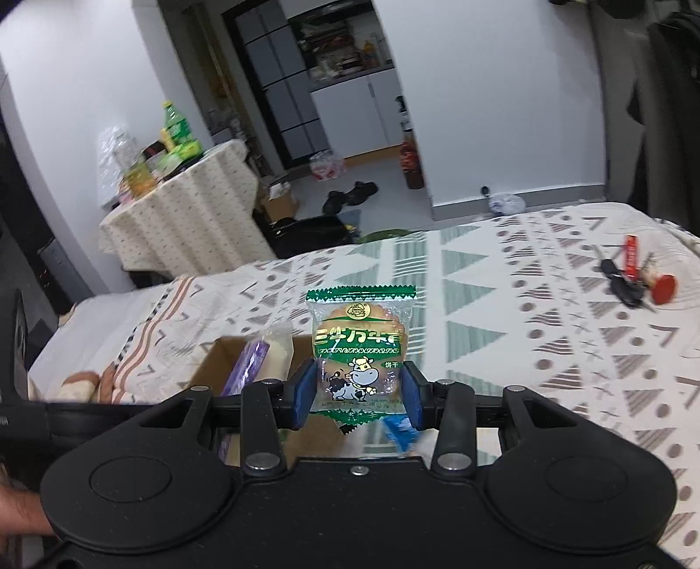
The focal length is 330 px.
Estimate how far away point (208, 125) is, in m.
2.619
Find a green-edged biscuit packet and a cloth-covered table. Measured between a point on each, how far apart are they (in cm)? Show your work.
Green-edged biscuit packet: pixel (361, 346), depth ~ 14.3 cm
Cloth-covered table: pixel (188, 214), depth ~ 84.9 cm
Gap across the image ~ 55.5 cm
Depth gap = 84.9 - 14.3 = 70.6 cm
Distance = sqrt(gap across the image**2 + depth gap**2) = sqrt(55.5**2 + 70.6**2) = 89.8 cm
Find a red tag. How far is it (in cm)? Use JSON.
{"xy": [634, 275], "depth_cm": 32.6}
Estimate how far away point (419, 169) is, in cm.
184.7
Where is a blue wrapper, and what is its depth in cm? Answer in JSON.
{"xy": [401, 431], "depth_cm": 28.9}
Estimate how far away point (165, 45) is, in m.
1.260
